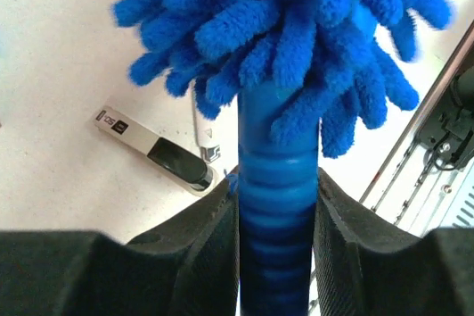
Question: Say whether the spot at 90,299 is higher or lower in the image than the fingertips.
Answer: Lower

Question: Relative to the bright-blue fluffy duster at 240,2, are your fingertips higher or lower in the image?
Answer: Lower

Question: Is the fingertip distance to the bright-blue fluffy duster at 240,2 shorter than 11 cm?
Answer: Yes

